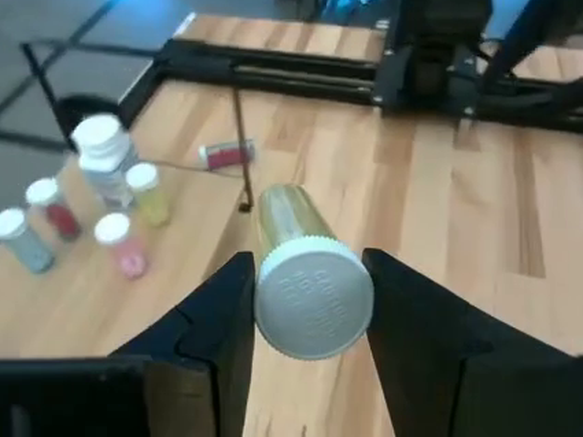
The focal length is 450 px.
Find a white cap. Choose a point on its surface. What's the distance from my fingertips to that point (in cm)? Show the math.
Where the fingertips would meet: at (306, 272), depth: about 11.0 cm
White cap: at (313, 293), depth: about 9.1 cm
Ahead = object depth - fingertip depth = 9.1 - 11.0 = -1.9 cm
Right of the fingertips: about 0.0 cm
Down from the fingertips: about 0.1 cm
Distance = sqrt(ahead^2 + right^2 + down^2) = sqrt((-1.9)^2 + 0.0^2 + 0.1^2) = 1.9 cm
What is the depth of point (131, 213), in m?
0.422
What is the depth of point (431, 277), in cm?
41.3
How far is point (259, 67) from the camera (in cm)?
64.0
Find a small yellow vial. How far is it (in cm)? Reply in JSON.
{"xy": [143, 176], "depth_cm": 37.2}
